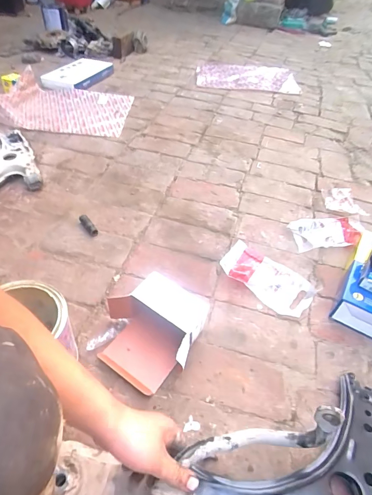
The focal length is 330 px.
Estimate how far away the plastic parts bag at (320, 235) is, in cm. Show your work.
Edges: (294, 240), (361, 231)
True size ~ 19.7 cm
Size in pixels = sqrt((361 - 294)**2 + (240 - 231)**2) = 68 px
Distance from the camera = focal length * true size / size in pixels = 330 * 19.7 / 68 = 95.6 cm
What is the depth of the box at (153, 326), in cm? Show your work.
Edges: (173, 281), (121, 377)
True size ~ 22.4 cm
Size in pixels = sqrt((173 - 121)**2 + (377 - 281)**2) = 109 px
Distance from the camera = focal length * true size / size in pixels = 330 * 22.4 / 109 = 67.8 cm
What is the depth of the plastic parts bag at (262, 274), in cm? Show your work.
Edges: (227, 252), (308, 307)
True size ~ 24.5 cm
Size in pixels = sqrt((308 - 227)**2 + (307 - 252)**2) = 98 px
Distance from the camera = focal length * true size / size in pixels = 330 * 24.5 / 98 = 82.5 cm
